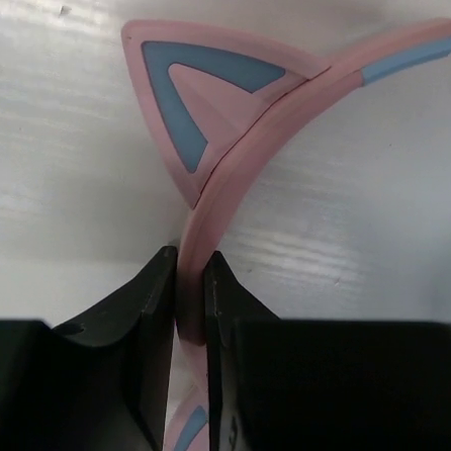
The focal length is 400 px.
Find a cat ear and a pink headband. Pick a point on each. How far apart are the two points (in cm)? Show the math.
Cat ear: pixel (206, 81), depth ≈ 10.5 cm
Pink headband: pixel (223, 94), depth ≈ 10.6 cm
Difference in the image plane ≈ 0.6 cm
Depth difference = 10.6 − 10.5 = 0.1 cm
Total distance = √(difference in the image plane² + depth difference²) = √(0.6² + 0.1²) = 0.6 cm
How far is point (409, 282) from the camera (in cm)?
16.8
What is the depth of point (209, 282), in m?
0.108
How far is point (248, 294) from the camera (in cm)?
9.8
